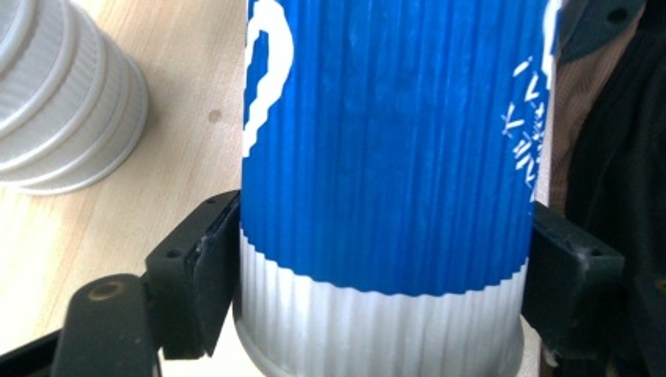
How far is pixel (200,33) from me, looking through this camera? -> It's about 16.9 cm away.
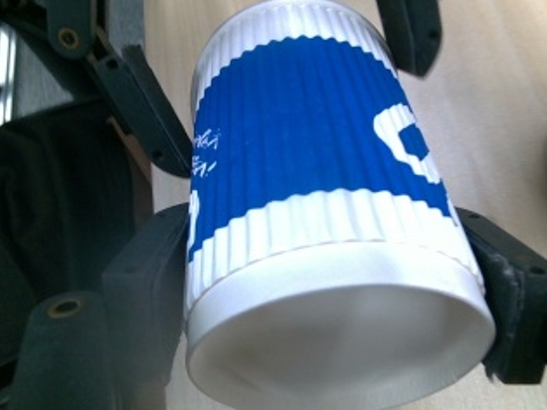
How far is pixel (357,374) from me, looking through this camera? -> It's about 7.2 cm away.
